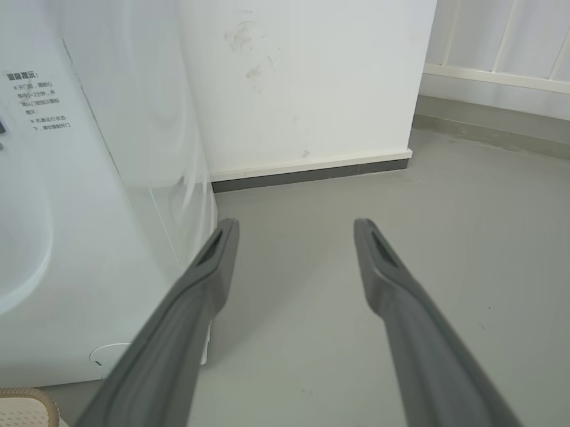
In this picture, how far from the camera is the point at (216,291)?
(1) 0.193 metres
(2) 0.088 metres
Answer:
2
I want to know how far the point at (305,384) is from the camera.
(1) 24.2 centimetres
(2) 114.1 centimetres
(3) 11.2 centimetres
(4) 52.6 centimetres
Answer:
4
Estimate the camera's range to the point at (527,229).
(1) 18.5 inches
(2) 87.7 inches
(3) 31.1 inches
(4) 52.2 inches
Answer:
3
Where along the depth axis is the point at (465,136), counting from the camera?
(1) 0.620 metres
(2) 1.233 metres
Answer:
2
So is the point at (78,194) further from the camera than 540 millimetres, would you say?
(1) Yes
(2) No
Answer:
2
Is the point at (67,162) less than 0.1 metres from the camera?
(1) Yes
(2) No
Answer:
2
